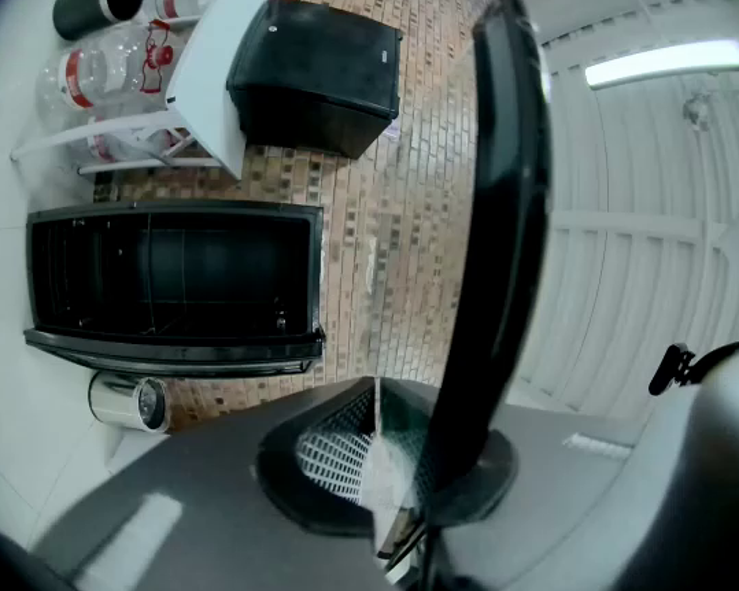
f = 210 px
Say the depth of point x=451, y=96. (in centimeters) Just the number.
90.3
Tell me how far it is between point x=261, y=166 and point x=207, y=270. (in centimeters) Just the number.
47.6
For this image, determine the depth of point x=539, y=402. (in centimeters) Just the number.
138.8
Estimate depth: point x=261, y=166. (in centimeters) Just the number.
71.7
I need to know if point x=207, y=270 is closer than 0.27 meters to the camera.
no
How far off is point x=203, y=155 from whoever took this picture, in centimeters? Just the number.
51.6
